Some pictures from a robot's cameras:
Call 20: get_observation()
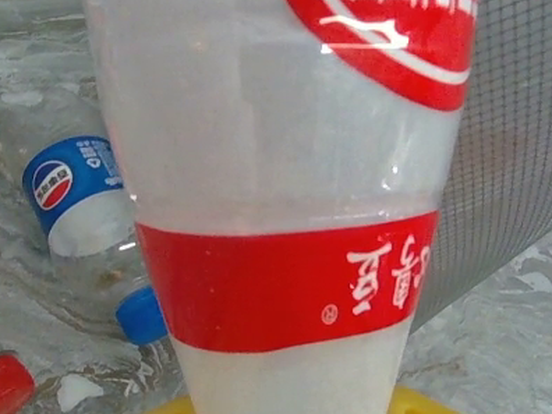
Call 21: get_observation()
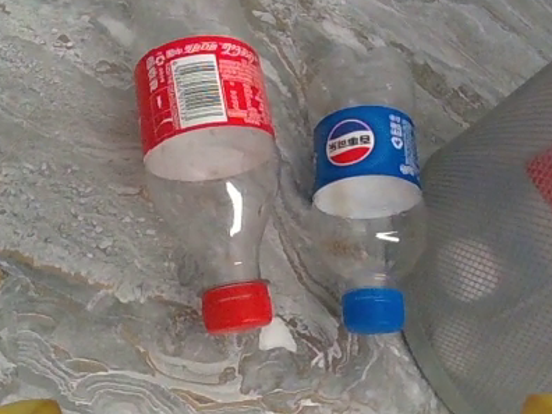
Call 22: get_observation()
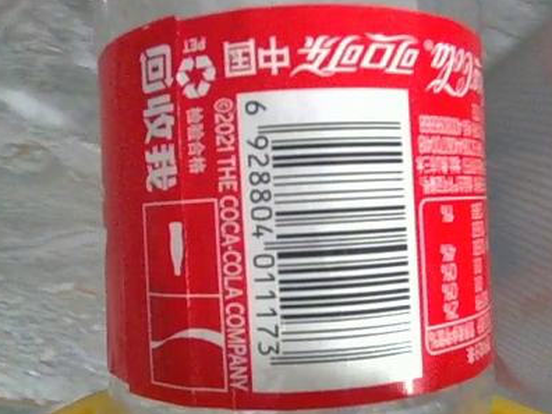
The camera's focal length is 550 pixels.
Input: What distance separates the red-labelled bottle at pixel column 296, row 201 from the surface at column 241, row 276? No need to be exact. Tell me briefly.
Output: Around 10 mm, point to point.
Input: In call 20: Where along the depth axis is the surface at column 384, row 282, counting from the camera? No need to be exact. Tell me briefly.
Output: Looks like 64 mm.
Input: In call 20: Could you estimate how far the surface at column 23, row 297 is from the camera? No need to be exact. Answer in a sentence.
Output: I'd estimate 297 mm.
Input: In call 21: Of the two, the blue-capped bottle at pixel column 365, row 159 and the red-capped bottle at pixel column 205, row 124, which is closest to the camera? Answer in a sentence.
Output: It's the red-capped bottle.
